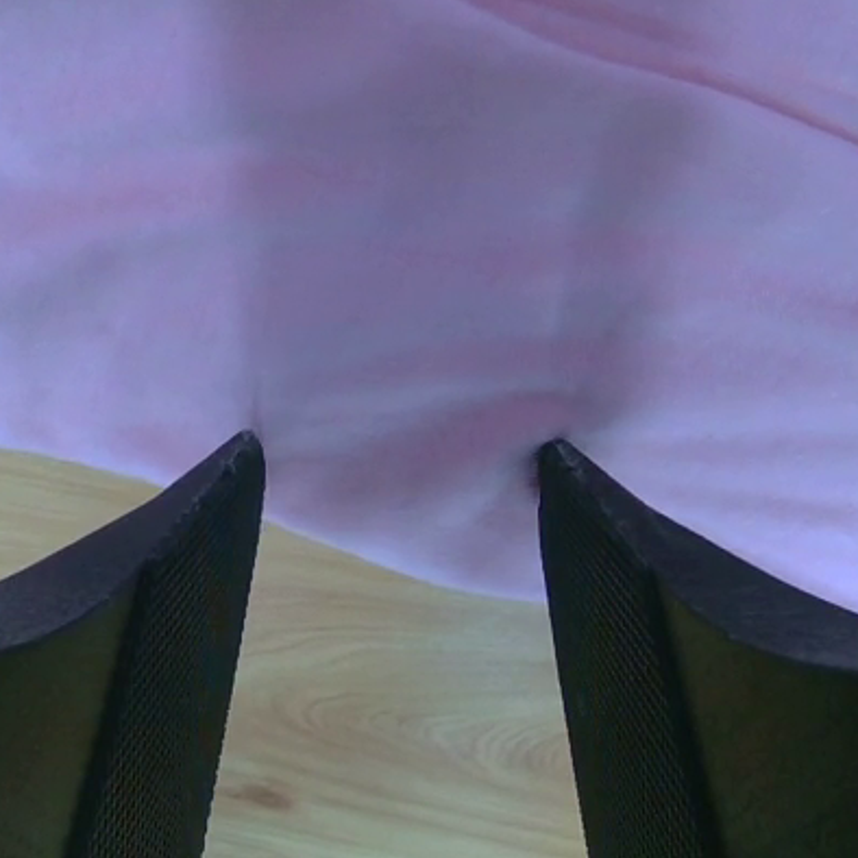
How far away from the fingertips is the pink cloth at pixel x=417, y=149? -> About 5.7 cm from the pink cloth at pixel x=417, y=149.
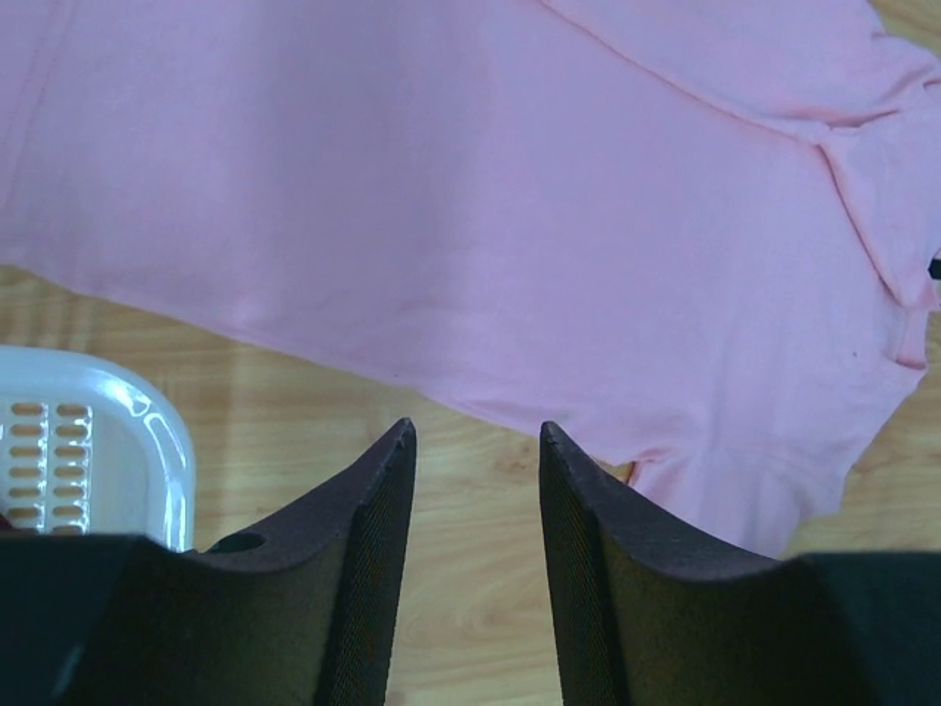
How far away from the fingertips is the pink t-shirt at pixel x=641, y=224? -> About 24.0 cm from the pink t-shirt at pixel x=641, y=224.
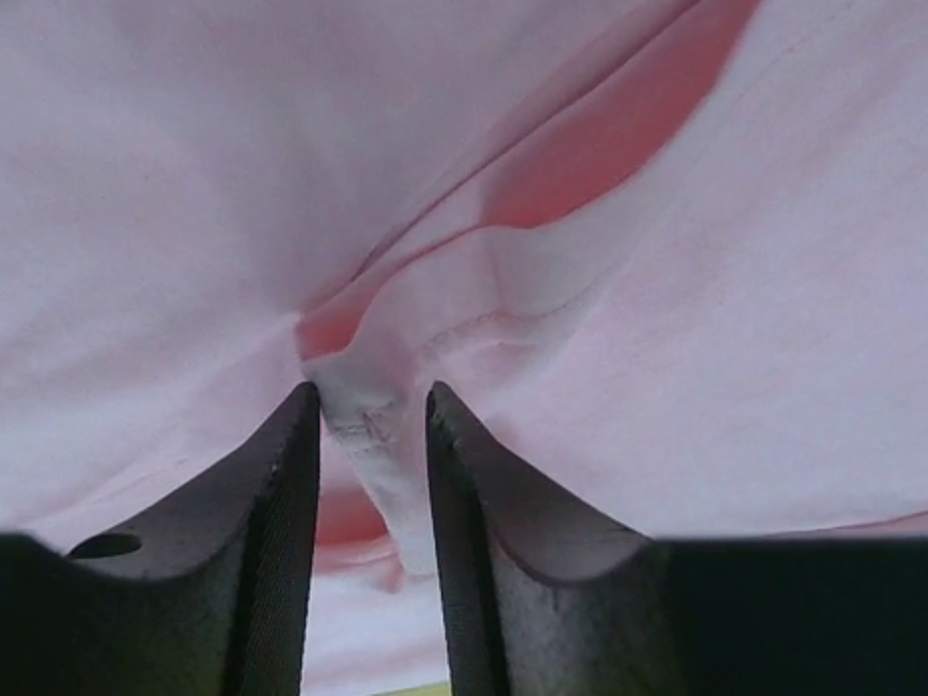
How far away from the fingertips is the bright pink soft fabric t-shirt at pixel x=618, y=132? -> About 6.8 cm from the bright pink soft fabric t-shirt at pixel x=618, y=132.
